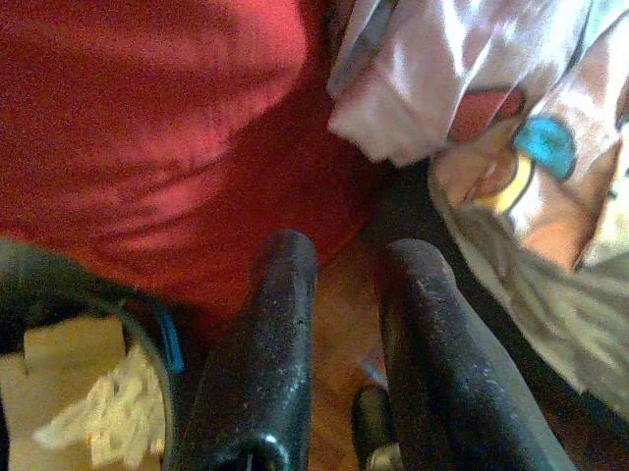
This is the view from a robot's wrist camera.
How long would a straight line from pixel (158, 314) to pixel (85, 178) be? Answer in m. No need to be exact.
Roughly 0.29 metres.
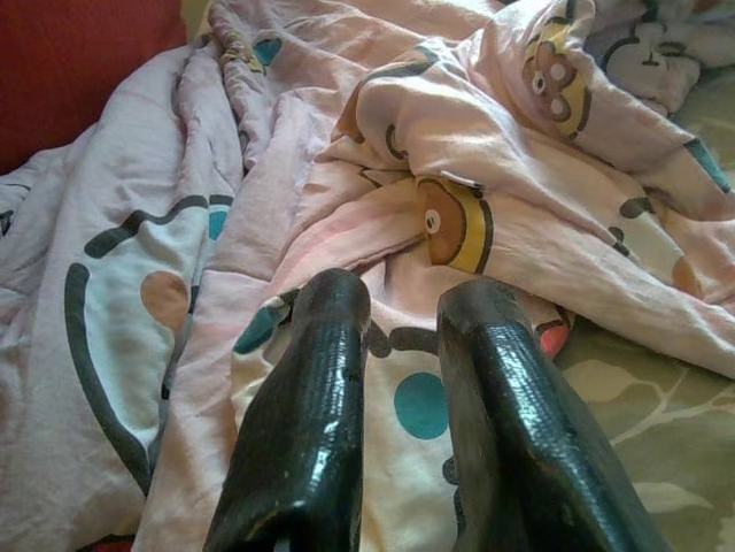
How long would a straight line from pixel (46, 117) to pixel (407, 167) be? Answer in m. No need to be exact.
Roughly 0.27 metres.
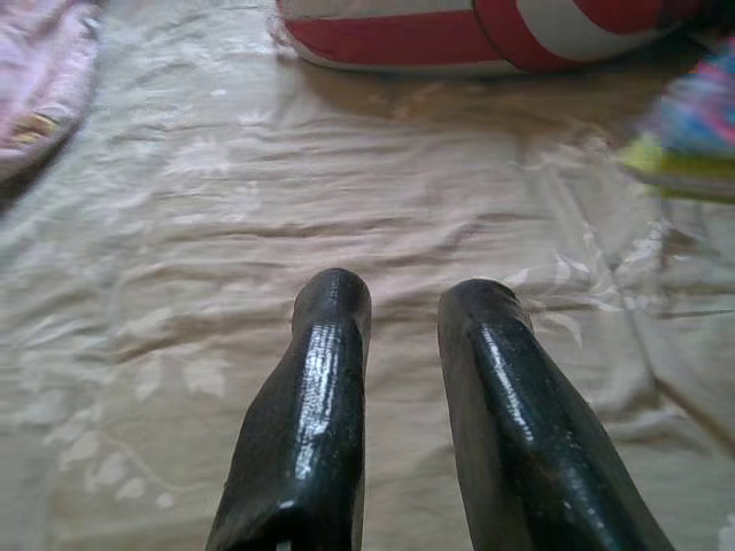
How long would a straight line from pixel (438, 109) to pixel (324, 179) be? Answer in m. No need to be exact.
Roughly 0.21 metres.
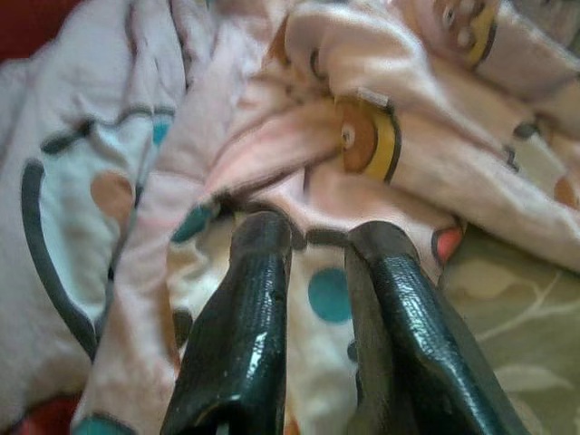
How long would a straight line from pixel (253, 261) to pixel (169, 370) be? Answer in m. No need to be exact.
Roughly 0.13 metres.
